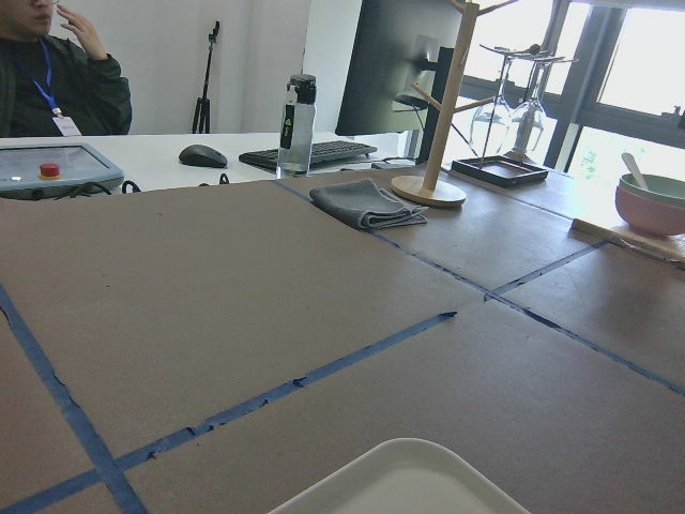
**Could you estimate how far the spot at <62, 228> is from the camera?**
20.0 inches

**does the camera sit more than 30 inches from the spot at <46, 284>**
no

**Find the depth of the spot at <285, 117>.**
39.6 inches

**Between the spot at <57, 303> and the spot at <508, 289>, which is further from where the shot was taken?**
the spot at <508, 289>

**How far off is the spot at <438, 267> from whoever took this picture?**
22.5 inches

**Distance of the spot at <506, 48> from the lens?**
37.0 inches

